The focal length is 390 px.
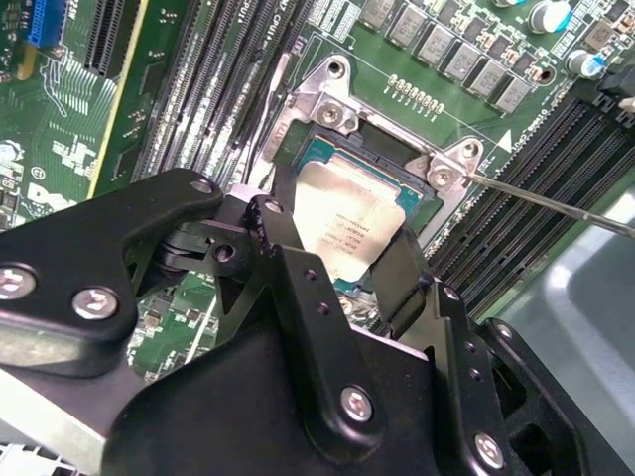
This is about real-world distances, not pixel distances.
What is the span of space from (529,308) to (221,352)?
0.492 ft

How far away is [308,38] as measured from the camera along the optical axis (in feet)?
0.412

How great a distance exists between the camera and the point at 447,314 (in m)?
0.104

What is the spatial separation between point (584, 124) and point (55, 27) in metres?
0.179

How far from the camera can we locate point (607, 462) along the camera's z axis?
0.269 ft

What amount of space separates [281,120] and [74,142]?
78 millimetres

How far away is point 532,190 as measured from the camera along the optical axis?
0.149 m

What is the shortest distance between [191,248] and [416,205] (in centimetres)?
8.5

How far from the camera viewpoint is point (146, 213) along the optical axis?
8.5cm

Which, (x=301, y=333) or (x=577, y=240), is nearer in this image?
(x=301, y=333)

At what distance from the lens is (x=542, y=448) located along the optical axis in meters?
0.089

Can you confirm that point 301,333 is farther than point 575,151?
No

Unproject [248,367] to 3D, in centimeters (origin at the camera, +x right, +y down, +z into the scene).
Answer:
(-1.2, 2.3, 6.8)

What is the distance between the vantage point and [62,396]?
0.055m

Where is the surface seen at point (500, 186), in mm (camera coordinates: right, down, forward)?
(61, -16, 130)

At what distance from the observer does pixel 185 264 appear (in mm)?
106

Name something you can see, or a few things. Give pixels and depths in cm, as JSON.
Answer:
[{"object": "cpu", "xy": [352, 213], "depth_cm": 14.3}, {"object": "thin lever rod", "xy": [555, 203], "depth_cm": 10.9}]

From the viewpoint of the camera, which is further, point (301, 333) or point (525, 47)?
point (525, 47)
